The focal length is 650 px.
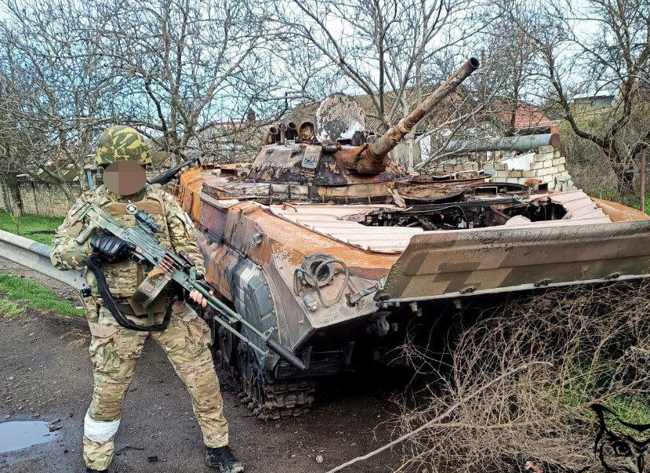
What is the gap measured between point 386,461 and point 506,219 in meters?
2.23

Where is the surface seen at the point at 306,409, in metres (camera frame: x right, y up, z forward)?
(-0.14, -1.27, 4.76)

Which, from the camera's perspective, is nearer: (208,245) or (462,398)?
(462,398)

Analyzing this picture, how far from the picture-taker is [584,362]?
4303 millimetres

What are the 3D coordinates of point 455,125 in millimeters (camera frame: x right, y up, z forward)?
(2570, 2169, 12702)

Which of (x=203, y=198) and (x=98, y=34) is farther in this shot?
(x=98, y=34)

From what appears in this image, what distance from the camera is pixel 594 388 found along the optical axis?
4.03 meters

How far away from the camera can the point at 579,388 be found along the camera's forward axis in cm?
409

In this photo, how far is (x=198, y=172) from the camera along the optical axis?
896 cm

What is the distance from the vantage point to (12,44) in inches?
480

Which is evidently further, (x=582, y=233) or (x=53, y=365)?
(x=53, y=365)

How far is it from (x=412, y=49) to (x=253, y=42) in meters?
2.88

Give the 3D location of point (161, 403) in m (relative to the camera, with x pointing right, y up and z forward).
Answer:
(-1.25, -1.27, 4.97)

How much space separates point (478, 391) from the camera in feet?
11.9

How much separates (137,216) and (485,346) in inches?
86.3

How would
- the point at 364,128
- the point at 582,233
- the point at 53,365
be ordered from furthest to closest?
the point at 364,128 > the point at 53,365 > the point at 582,233

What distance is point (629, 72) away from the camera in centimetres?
1203

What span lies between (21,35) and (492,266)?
1216 cm

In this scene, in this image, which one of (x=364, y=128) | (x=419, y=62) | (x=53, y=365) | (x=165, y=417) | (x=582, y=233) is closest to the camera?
(x=582, y=233)

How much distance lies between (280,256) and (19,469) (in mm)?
2019

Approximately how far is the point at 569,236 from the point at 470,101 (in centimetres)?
1003

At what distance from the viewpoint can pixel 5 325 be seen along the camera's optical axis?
274 inches

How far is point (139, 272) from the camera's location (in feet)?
11.8
